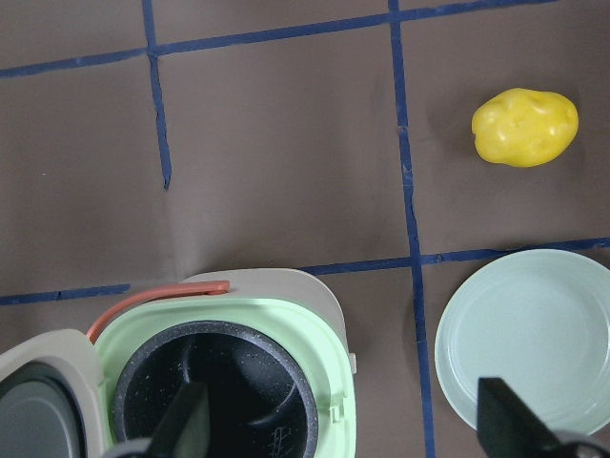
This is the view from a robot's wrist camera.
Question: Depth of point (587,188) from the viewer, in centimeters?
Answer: Approximately 43 cm.

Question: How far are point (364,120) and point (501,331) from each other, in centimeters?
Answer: Somewhere around 25 cm.

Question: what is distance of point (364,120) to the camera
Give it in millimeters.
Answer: Depth: 439 mm.

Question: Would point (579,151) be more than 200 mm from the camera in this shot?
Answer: yes

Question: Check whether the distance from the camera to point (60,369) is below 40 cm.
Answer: yes

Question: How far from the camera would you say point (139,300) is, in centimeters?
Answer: Looks like 33 cm.

